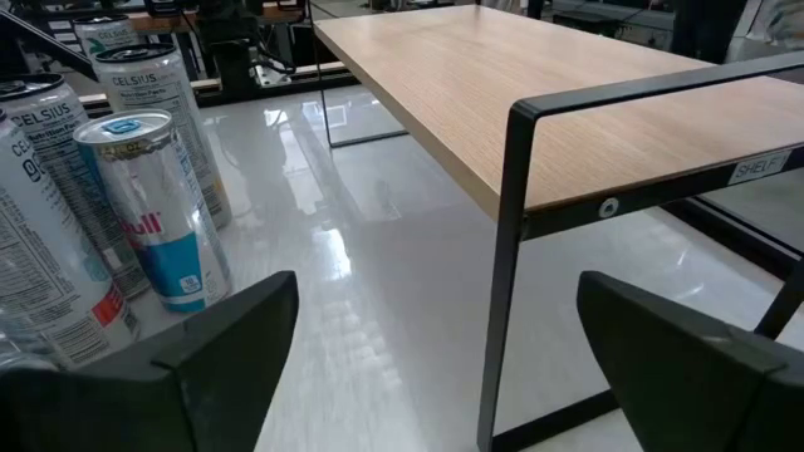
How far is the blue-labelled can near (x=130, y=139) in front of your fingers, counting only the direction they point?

0.13 metres ahead.

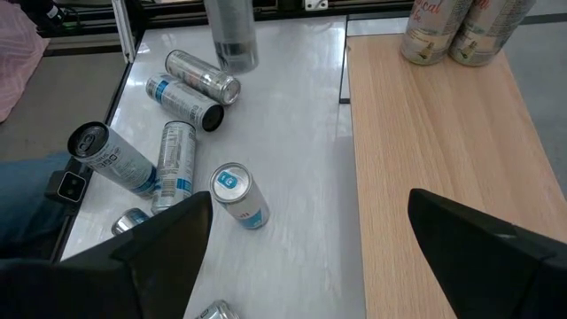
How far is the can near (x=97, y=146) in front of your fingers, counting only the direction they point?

0.25 metres ahead.

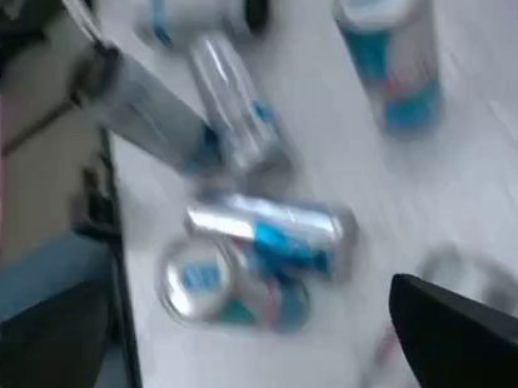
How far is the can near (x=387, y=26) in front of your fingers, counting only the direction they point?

0.15 metres ahead.

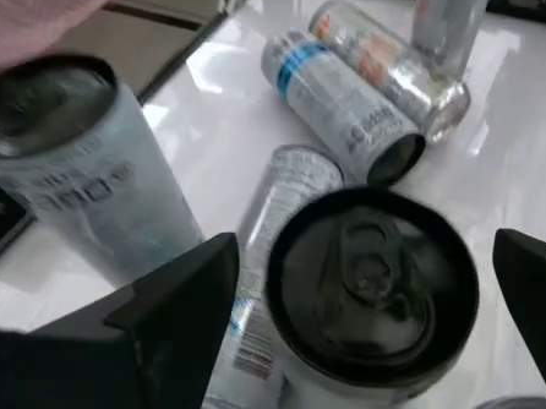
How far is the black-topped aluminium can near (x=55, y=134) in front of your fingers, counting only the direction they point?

0.03 metres ahead.

